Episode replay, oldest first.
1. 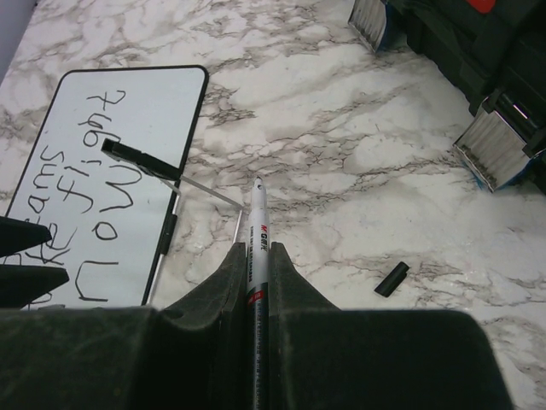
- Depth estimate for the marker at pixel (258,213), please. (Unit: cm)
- 15.9 cm
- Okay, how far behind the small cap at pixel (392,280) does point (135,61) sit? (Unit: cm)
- 21.7 cm
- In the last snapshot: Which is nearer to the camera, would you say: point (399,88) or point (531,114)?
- Point (531,114)
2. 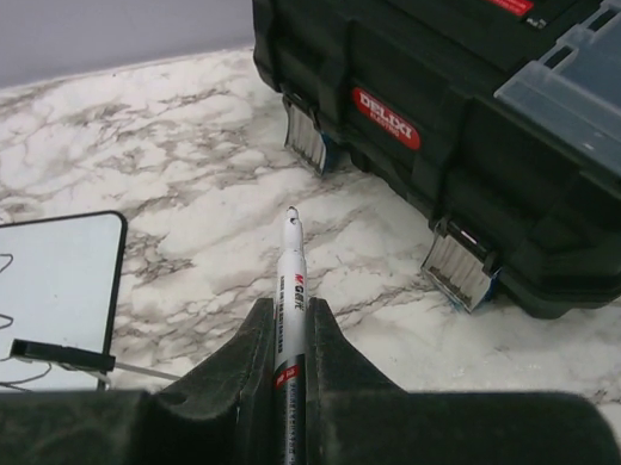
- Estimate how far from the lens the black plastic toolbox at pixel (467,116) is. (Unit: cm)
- 31.8 cm
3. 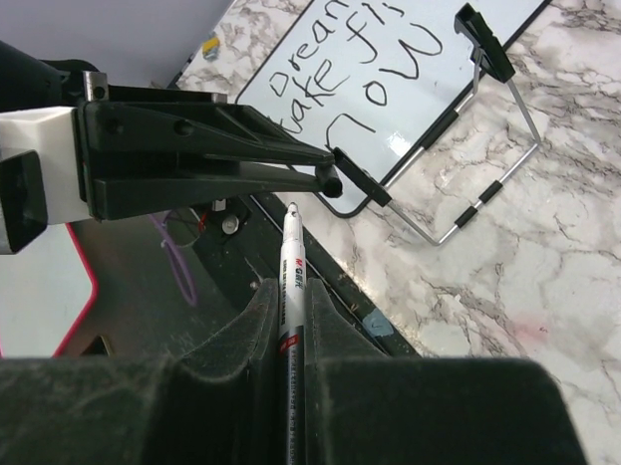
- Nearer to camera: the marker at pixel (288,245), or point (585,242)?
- The marker at pixel (288,245)
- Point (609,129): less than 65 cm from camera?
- Yes
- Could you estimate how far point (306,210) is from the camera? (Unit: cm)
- 52.9 cm
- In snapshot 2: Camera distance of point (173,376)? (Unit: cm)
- 46.1 cm
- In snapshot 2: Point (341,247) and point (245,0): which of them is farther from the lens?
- Point (245,0)
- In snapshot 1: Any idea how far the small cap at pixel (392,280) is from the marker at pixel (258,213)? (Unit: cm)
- 23.1 cm
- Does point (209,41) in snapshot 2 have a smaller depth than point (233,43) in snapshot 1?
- No
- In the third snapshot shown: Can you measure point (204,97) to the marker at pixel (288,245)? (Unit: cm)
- 14.6 cm
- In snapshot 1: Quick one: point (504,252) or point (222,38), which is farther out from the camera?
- Point (222,38)
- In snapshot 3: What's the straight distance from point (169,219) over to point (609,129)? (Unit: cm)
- 60.4 cm
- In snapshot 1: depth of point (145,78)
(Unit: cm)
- 53.4 cm
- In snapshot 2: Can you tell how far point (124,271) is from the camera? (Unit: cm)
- 53.3 cm
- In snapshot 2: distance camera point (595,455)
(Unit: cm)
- 3.6 cm
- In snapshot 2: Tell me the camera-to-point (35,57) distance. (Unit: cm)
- 68.6 cm
